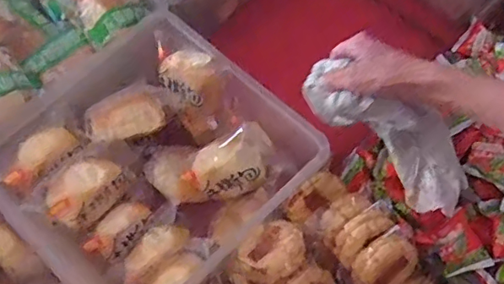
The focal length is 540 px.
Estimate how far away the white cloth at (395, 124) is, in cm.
57.2
